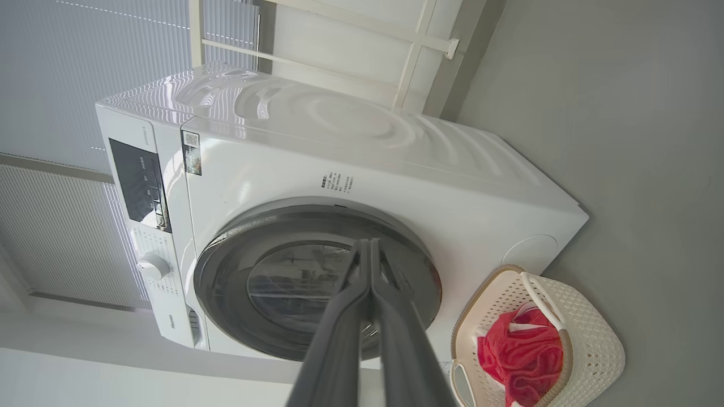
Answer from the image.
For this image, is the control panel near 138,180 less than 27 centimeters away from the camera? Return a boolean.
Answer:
False
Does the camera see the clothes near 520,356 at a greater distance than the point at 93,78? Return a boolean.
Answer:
False
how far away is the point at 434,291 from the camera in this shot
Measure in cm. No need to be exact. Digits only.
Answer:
50
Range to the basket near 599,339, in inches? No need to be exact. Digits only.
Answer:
14
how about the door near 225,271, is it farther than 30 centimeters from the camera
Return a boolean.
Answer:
True
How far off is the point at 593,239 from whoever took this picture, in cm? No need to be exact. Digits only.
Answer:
47
